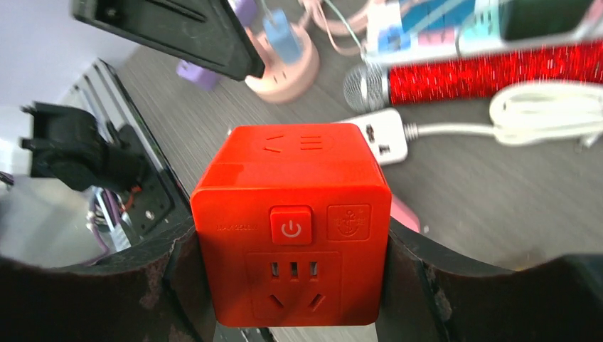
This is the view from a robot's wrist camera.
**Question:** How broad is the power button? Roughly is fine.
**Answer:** 1 centimeter

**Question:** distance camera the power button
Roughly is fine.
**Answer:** 9 centimeters

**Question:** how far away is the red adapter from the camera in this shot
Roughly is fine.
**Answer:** 9 centimeters

